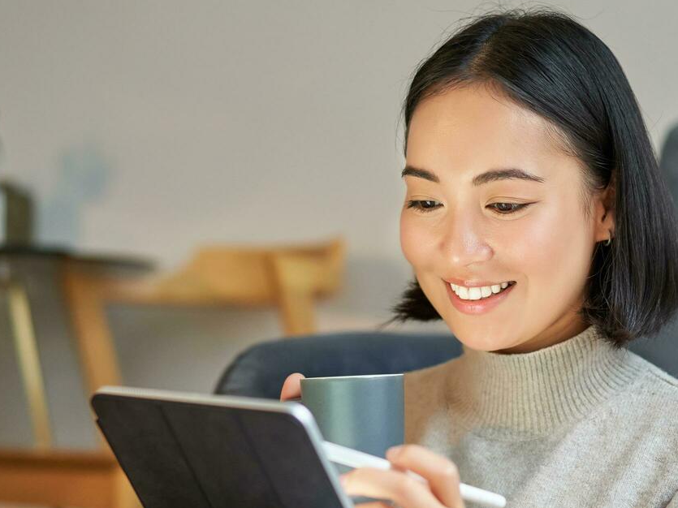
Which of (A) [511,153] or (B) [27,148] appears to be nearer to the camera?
(A) [511,153]

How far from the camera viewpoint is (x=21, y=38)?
236 cm

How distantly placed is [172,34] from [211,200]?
0.33m

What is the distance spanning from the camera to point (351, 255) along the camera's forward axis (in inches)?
79.7

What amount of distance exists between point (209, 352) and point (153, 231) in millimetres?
263

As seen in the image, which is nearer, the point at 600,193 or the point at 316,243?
the point at 600,193

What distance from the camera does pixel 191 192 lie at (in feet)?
7.19

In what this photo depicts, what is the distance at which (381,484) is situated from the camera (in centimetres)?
70

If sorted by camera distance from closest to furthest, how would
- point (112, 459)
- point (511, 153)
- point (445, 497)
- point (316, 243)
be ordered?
point (445, 497) → point (511, 153) → point (112, 459) → point (316, 243)

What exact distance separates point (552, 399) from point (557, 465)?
0.06 meters

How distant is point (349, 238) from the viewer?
2032 millimetres

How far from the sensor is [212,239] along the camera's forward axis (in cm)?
216

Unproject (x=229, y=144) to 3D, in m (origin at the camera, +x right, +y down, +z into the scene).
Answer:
(-0.21, -0.21, 2.15)

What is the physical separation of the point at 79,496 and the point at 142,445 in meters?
1.08

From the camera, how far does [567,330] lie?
3.29 feet

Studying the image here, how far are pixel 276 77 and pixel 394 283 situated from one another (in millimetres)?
449

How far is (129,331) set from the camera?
2255 millimetres

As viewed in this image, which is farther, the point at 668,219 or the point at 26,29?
the point at 26,29

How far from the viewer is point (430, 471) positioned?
0.70m

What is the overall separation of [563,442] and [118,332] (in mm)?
1467

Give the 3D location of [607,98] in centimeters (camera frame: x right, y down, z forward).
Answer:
(22, -13, 93)

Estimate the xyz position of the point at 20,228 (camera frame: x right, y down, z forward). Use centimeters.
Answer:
(-61, -5, 219)

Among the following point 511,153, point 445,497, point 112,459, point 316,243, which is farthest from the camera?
point 316,243
